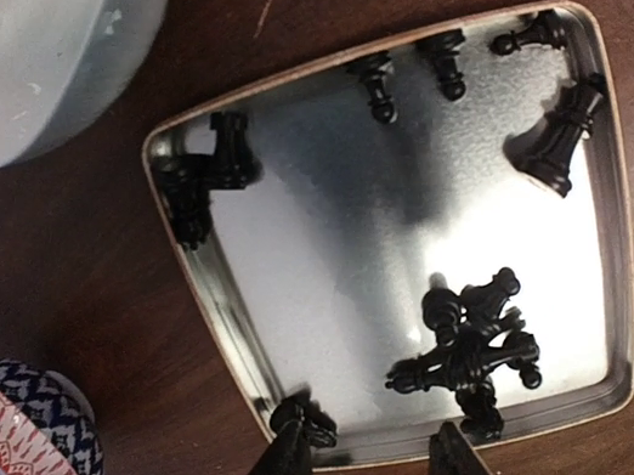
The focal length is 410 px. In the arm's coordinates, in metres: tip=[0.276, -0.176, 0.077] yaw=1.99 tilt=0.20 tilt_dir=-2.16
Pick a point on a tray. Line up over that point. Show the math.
Tray: pixel (315, 265)
Spot straight below the gripper: (389, 319)
Gap right in the picture ≈ -0.030 m
Gap up in the picture ≈ 0.022 m
Picture right, in the arm's axes = (cos(yaw), sin(yaw)) = (cos(1.99), sin(1.99)) = (-0.407, 0.913)
Picture up, in the arm's axes = (-sin(yaw), cos(yaw)) = (-0.913, -0.407)
Move = gap right × picture right + gap up × picture up = -0.030 × (-0.407, 0.913) + 0.022 × (-0.913, -0.407) = (-0.008, -0.036) m
Goal = tip + move = (0.276, -0.176) + (-0.008, -0.036) = (0.268, -0.212) m
Length of the move = √((-0.008)² + (-0.036)²) = 0.037 m
Lined up before the move (within 0.02 m)? 0.037 ≥ 0.02, so no
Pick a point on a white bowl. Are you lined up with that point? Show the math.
White bowl: pixel (67, 1)
Spot straight below the gripper: (389, 319)
Gap right in the picture ≈ -0.077 m
Gap up in the picture ≈ 0.112 m
Picture right, in the arm's axes = (cos(yaw), sin(yaw)) = (cos(1.99), sin(1.99)) = (-0.407, 0.913)
Picture up, in the arm's axes = (-sin(yaw), cos(yaw)) = (-0.913, -0.407)
Move = gap right × picture right + gap up × picture up = -0.077 × (-0.407, 0.913) + 0.112 × (-0.913, -0.407) = (-0.071, -0.116) m
Goal = tip + move = (0.276, -0.176) + (-0.071, -0.116) = (0.205, -0.292) m
Length of the move = √((-0.071)² + (-0.116)²) = 0.136 m
Lined up (within 0.02 m)? 0.136 ≥ 0.02, so no
